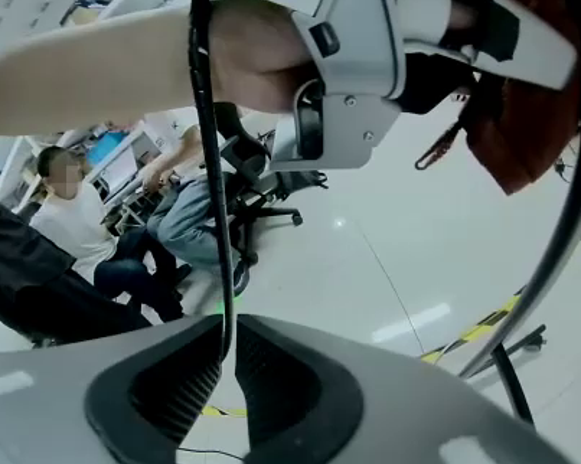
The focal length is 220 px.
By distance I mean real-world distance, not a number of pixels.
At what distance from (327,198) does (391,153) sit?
0.512 m

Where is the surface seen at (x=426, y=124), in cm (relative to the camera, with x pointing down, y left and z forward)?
(-69.8, -96.5, 137.2)

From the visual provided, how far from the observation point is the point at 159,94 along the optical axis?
11.1 centimetres

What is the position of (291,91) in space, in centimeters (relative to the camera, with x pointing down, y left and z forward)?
(-9.1, -0.5, 12.9)

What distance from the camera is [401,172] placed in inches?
47.36

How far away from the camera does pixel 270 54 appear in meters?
0.109

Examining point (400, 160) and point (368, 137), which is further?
point (400, 160)

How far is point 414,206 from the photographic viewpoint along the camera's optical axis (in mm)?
1021

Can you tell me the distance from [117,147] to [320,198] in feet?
5.244

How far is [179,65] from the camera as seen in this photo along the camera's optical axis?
0.342ft

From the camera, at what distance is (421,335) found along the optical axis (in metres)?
0.676

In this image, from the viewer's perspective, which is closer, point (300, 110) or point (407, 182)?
point (300, 110)

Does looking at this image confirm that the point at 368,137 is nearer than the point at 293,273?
Yes

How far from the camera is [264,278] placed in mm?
1123

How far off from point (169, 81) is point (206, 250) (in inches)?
30.22

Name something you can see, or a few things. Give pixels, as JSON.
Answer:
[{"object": "thin black cord", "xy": [212, 160]}]

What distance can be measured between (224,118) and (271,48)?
1101 mm

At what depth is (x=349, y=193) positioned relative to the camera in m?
1.276
